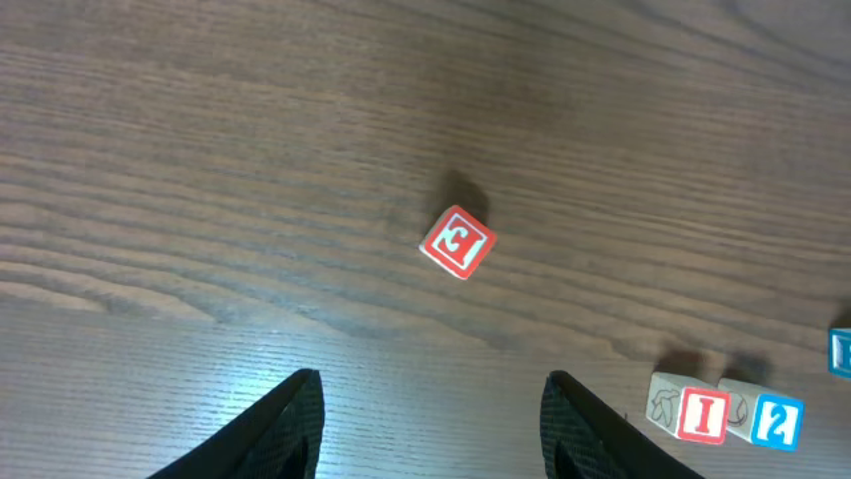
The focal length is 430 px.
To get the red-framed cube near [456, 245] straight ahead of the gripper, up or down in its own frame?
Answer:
It's down in the gripper's frame.
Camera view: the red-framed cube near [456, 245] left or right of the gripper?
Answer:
right
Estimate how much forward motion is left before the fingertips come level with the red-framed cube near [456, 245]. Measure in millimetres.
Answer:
135 mm along the approach axis.
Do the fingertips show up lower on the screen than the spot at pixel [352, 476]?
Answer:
No.
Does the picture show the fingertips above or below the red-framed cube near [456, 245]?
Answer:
The fingertips appear below the red-framed cube near [456, 245] in the picture.
